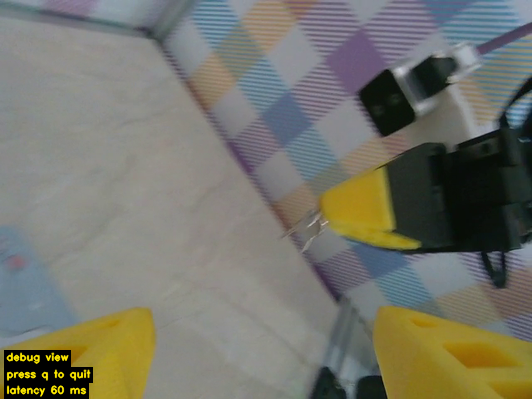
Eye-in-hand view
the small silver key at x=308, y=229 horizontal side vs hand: Right
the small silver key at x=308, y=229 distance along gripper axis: 98 mm
